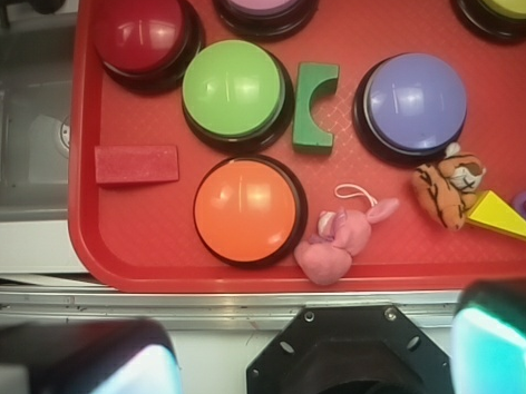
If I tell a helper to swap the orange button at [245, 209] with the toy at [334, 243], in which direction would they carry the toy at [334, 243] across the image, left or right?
left
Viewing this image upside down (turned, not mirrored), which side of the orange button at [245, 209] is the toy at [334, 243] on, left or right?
left
